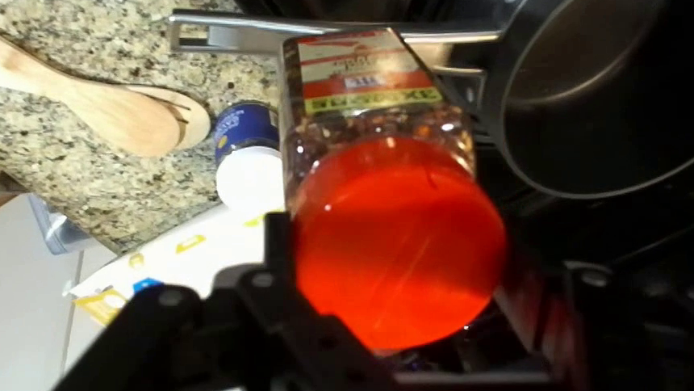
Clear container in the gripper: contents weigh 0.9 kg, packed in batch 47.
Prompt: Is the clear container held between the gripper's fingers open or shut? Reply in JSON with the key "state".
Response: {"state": "shut"}

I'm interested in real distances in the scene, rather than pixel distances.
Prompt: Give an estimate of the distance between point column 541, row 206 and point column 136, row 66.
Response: I'd say 16.3 inches.

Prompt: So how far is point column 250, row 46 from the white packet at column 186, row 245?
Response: Around 12.0 inches.

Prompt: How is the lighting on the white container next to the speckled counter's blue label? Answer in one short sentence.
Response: It is brightly lit, and its white top looks washed out.

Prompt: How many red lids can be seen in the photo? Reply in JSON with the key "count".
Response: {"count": 1}

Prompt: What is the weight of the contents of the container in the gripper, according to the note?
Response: 0.9 kg

